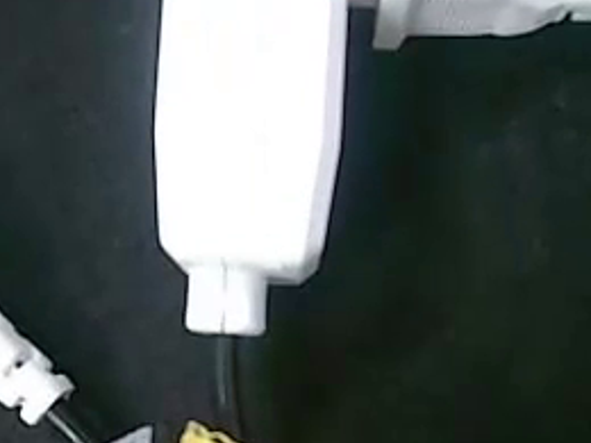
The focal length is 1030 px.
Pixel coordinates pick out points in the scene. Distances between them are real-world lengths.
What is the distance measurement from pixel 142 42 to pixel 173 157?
4.2cm

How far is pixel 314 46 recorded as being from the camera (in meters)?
0.112

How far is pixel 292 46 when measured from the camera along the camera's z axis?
11.2 cm

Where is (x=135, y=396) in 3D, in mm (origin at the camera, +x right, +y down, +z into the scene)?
(-22, 24, 141)

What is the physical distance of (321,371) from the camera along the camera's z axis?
0.137 metres

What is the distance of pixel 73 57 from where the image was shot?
0.493 feet

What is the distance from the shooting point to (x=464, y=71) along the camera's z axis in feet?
0.463

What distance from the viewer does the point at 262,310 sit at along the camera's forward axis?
11.8cm

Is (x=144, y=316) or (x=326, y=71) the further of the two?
(x=144, y=316)

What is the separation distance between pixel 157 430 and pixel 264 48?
56 mm

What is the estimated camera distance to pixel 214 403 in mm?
139

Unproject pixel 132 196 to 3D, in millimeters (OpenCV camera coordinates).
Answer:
(-23, -4, 146)

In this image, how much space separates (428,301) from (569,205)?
0.021m

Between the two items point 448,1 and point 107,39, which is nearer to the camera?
point 448,1

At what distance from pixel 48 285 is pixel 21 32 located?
0.038 m

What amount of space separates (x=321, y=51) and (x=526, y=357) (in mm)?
50

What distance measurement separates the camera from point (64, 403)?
14.1cm

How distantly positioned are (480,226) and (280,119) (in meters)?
0.038

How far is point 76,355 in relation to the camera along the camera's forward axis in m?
0.143

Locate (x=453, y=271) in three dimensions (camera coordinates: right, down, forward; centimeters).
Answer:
(2.1, 0.7, 13.7)

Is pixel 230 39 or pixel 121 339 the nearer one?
pixel 230 39
